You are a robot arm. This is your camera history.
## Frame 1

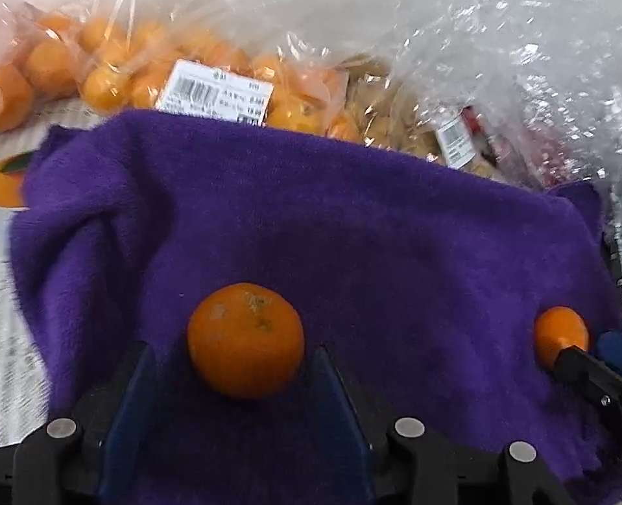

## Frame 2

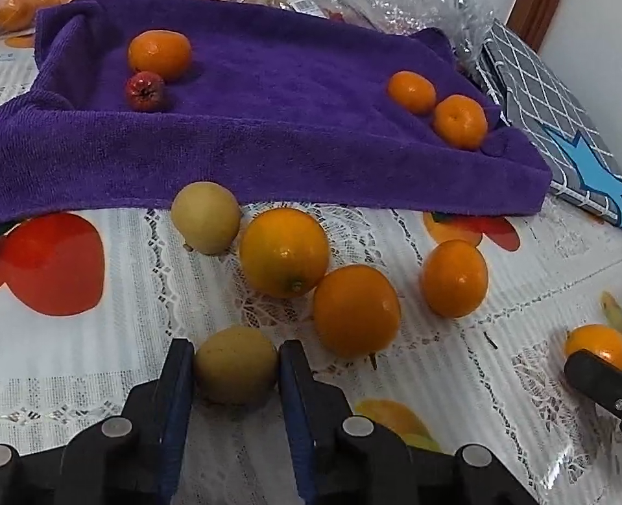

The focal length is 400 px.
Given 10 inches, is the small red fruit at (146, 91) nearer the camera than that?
Yep
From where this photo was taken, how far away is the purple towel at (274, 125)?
The depth of the purple towel at (274, 125) is 6.4 inches.
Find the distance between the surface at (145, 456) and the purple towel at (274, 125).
The segment joining the surface at (145, 456) and the purple towel at (274, 125) has a length of 5.4 inches.
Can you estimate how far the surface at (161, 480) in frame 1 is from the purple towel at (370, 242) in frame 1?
The estimated distance from the surface at (161, 480) in frame 1 to the purple towel at (370, 242) in frame 1 is 5.9 inches.
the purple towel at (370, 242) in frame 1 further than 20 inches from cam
Nope
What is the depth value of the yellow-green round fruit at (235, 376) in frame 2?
The photo places the yellow-green round fruit at (235, 376) in frame 2 at a depth of 4.2 inches.
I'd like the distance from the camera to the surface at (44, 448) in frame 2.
The z-distance from the camera to the surface at (44, 448) in frame 2 is 3.4 inches.
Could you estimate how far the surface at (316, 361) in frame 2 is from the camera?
The surface at (316, 361) in frame 2 appears at a camera distance of 5.5 inches.
